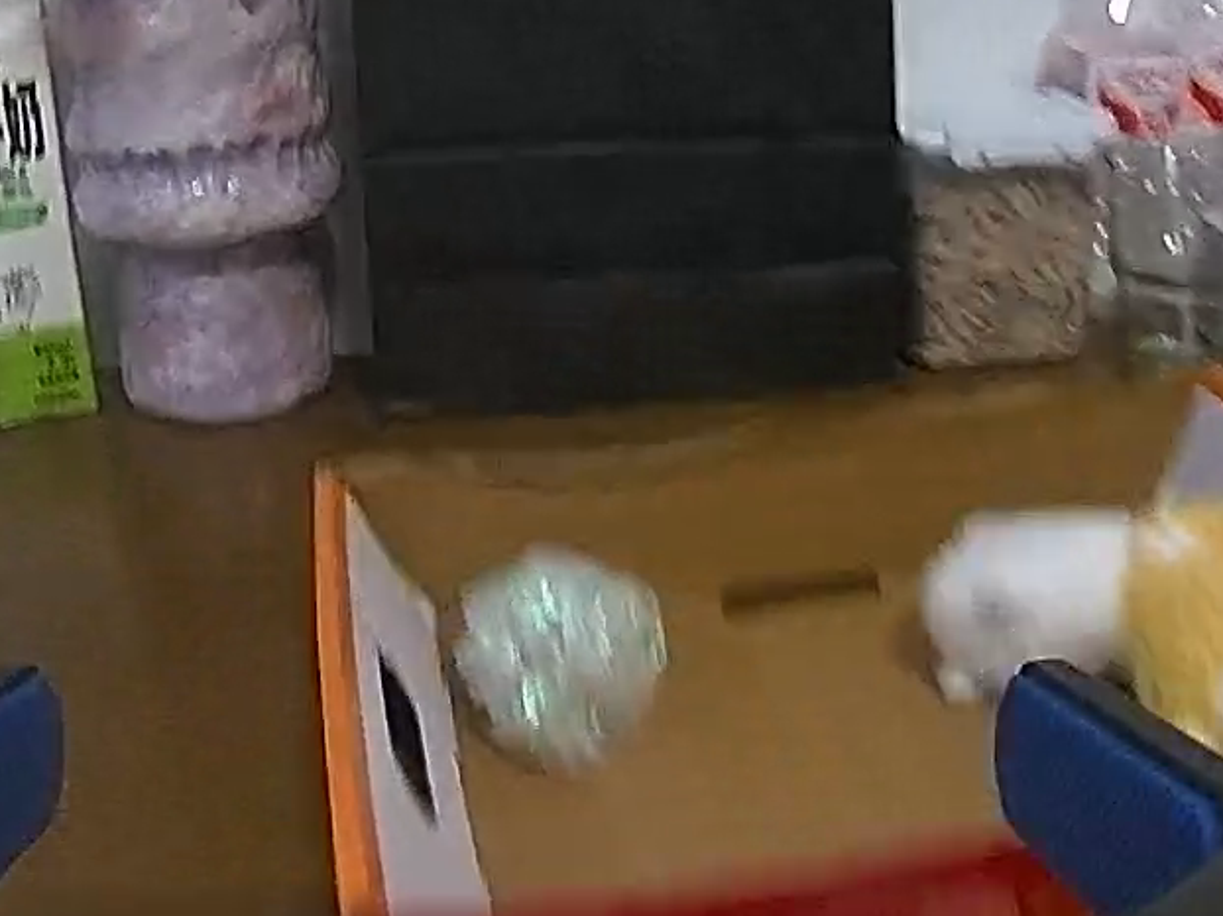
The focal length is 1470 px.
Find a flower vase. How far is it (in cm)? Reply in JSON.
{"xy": [199, 146], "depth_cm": 67.0}
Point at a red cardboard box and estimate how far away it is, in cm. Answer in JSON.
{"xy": [909, 909], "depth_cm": 28.9}
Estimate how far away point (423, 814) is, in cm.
36.0
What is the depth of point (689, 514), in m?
0.511
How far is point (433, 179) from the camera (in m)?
0.694
